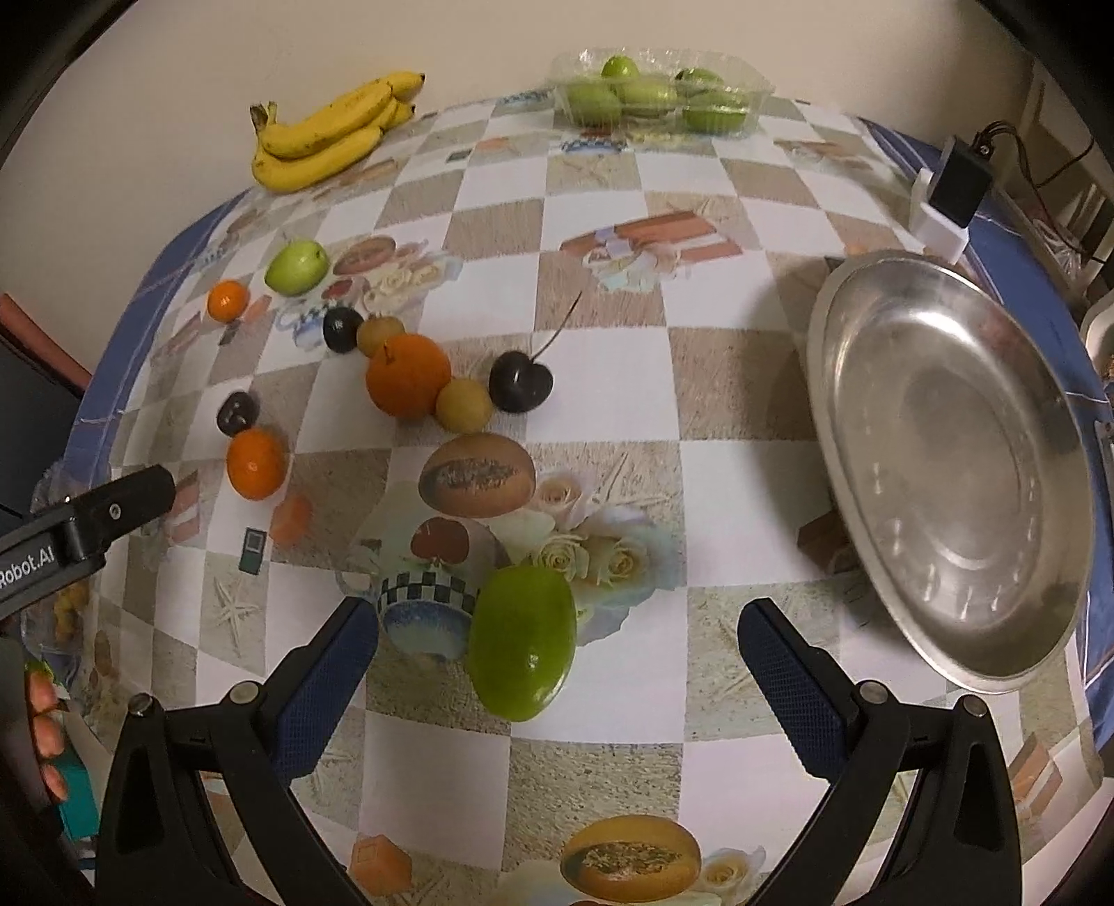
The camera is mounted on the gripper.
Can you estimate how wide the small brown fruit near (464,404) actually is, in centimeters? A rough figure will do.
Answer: 3 cm
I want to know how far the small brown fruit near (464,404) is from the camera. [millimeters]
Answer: 177 mm
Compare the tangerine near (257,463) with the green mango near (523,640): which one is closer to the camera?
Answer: the green mango
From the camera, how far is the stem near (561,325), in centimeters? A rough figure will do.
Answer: 21 cm
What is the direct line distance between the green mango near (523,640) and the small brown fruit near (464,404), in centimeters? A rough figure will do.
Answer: 10 cm
